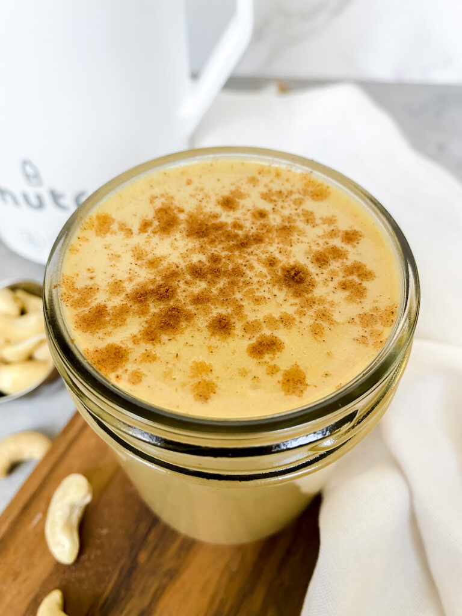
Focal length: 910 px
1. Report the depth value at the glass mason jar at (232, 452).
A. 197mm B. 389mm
A.
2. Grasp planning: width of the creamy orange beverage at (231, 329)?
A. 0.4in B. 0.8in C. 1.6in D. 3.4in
D.
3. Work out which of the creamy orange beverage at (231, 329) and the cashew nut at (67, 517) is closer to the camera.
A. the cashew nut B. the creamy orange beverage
B.
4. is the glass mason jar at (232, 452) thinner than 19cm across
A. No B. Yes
B.
